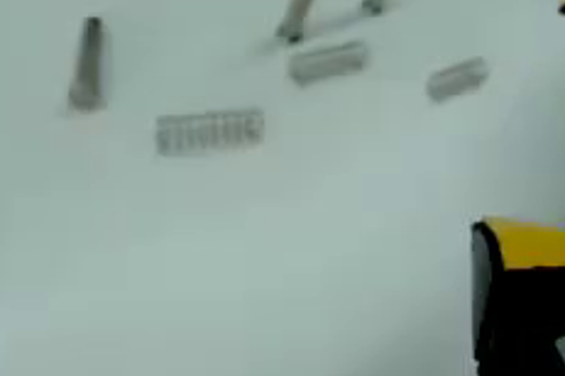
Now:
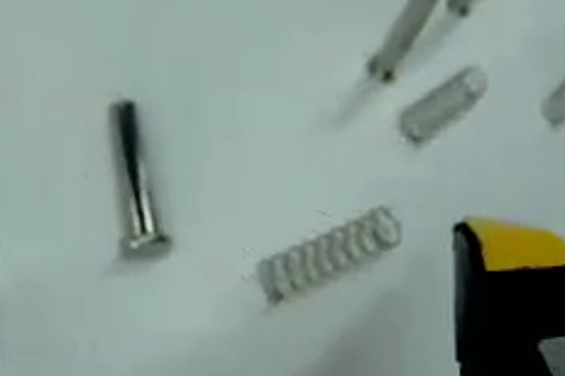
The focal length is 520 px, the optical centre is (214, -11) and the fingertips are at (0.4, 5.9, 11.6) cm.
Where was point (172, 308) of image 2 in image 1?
[95, 141]
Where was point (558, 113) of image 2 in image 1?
[440, 91]
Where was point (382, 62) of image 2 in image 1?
[288, 28]
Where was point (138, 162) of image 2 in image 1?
[94, 53]
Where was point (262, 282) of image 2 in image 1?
[159, 137]
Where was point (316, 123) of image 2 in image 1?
[226, 57]
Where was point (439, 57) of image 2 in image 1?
[338, 33]
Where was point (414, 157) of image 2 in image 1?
[297, 92]
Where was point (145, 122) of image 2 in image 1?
[106, 34]
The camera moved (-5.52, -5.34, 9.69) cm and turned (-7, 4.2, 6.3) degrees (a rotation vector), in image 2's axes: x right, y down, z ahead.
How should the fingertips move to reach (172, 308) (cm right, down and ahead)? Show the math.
In image 1: (95, 141)
Lens distortion: too large to triangulate
Depth by eye ≈ 14.6 cm
Right of the camera ≈ -1.4 cm
Down from the camera ≈ 10.4 cm
Offset = (right, down, depth) − fingertips = (-1.4, 10.4, 14.6) − (0.4, 5.9, 11.6) = (-1.8, 4.5, 3.0) cm
Is that point where the fingertips would close? no
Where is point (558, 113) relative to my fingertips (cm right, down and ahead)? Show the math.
In image 1: (440, 91)
Lens distortion: too large to triangulate
Depth by eye ≈ 22.0 cm
Right of the camera ≈ 17.8 cm
Down from the camera ≈ 6.4 cm
Offset = (right, down, depth) − fingertips = (17.8, 6.4, 22.0) − (0.4, 5.9, 11.6) = (17.4, 0.5, 10.4) cm
Is that point where the fingertips would close? no
